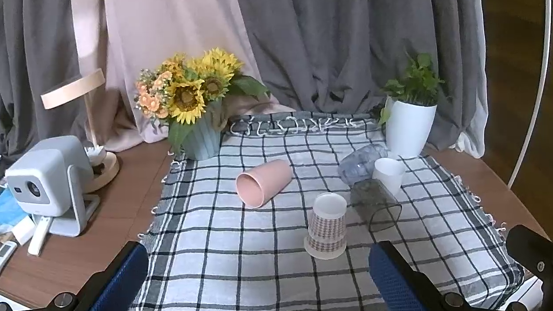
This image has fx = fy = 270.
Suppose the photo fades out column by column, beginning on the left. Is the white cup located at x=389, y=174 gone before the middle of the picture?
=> no
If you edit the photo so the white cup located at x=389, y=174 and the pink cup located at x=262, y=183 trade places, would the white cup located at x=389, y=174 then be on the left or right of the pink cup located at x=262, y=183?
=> left
